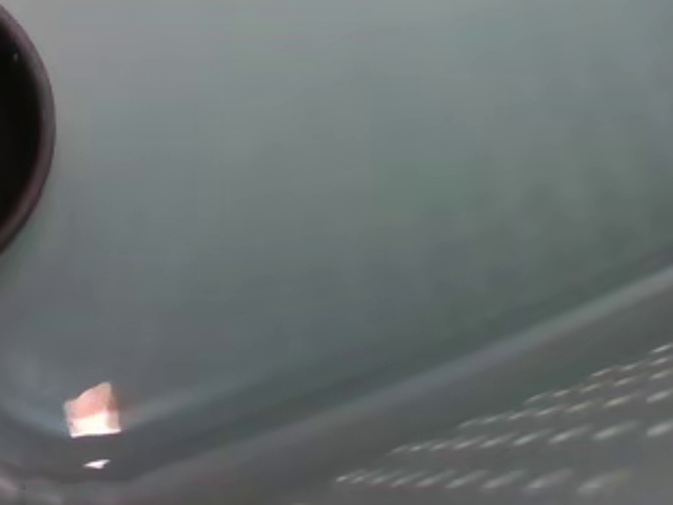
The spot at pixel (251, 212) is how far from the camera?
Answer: Roughly 21.2 cm from the viewpoint.
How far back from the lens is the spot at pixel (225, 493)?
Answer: 20.2 cm from the camera.
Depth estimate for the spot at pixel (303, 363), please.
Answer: About 20.9 cm from the camera.
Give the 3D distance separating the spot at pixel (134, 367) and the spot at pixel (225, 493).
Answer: Estimated: 2.4 cm.
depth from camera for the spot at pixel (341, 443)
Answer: It's roughly 20.6 cm from the lens.
